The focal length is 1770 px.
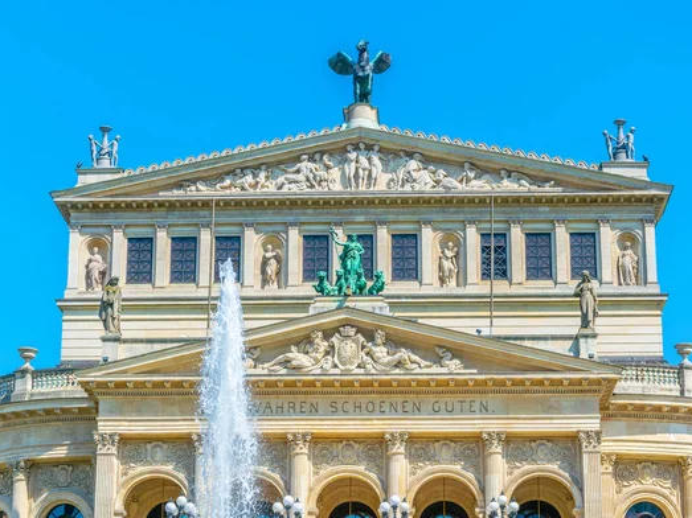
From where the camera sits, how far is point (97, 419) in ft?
178

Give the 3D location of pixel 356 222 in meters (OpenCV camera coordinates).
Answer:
(0.38, -1.29, 62.84)

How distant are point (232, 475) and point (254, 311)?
33.8ft

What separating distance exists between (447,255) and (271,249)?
20.6 feet

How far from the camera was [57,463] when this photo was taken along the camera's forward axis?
187 feet

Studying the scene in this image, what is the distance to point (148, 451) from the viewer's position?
54338mm

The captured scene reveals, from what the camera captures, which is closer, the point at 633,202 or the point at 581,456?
the point at 581,456

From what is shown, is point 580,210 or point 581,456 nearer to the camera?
point 581,456

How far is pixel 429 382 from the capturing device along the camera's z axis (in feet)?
176

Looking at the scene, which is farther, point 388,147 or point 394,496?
point 388,147

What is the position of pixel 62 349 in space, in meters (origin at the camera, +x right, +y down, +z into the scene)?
(-9.93, 3.18, 62.04)

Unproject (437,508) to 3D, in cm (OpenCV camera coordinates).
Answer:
(291, 794, 5624)

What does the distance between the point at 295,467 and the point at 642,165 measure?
727 inches

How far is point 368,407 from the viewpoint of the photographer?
176 feet

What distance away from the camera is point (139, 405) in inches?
2132

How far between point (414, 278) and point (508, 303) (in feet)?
11.3

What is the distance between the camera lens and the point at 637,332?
6158 cm

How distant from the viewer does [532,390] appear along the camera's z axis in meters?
53.5

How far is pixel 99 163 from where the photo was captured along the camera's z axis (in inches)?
2546

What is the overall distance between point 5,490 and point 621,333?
21625mm

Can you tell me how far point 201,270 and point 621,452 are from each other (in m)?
16.5
